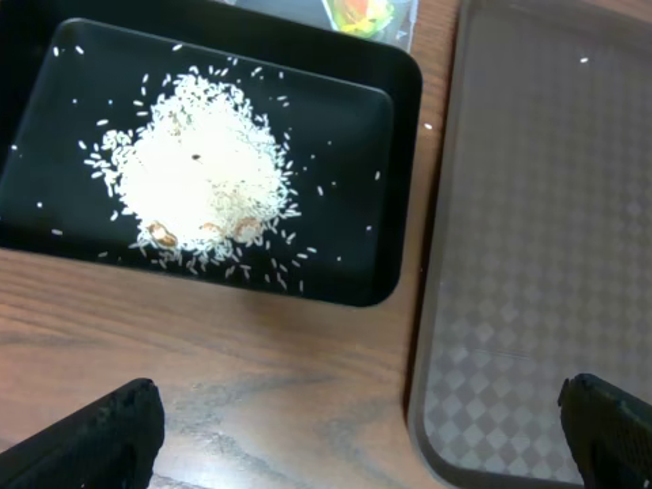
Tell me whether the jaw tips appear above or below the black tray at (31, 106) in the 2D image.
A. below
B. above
A. below
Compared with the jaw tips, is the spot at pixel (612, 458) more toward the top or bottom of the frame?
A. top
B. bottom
B. bottom
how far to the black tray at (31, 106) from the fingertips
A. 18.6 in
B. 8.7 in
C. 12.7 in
C. 12.7 in
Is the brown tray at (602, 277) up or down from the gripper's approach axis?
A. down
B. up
A. down
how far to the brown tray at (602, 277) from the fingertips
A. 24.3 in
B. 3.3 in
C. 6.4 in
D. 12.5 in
D. 12.5 in
